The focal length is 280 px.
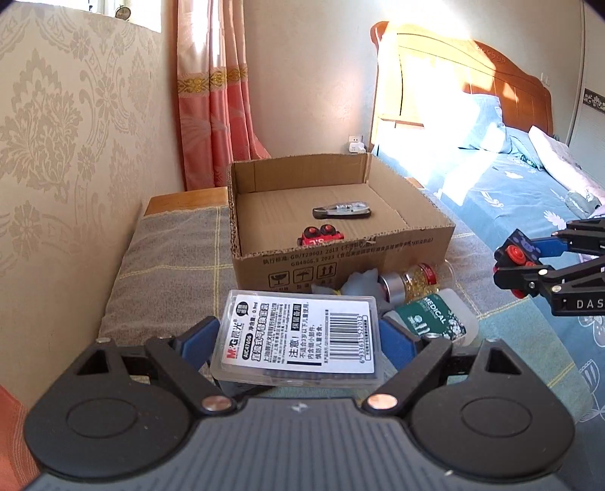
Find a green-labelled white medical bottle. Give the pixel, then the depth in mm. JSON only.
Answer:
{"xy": [435, 319], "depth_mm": 237}

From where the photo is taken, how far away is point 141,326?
0.26 m

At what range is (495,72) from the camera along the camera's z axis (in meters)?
1.22

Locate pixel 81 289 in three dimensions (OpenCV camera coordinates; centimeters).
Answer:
(-24.1, 4.0, 24.2)

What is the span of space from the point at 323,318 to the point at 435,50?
1700 mm

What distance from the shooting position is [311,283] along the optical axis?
0.939 feet

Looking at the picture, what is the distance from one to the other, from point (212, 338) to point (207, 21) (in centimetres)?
86.1

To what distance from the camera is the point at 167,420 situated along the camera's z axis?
49 millimetres

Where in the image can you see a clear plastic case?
(297, 338)

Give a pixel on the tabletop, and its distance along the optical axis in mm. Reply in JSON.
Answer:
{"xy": [170, 257], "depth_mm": 345}

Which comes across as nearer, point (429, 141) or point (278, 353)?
point (278, 353)

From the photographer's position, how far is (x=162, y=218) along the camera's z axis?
0.41m

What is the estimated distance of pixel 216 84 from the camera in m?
0.72

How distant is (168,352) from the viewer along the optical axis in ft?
0.27

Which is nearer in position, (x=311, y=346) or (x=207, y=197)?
(x=311, y=346)

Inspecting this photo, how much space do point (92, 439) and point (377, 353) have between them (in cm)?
12.4

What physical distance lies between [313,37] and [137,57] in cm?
108.1

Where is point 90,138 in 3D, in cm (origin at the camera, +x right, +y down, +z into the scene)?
(-26.9, -14.9, 26.6)

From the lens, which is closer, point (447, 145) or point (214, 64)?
point (214, 64)

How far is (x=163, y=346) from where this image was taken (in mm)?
84
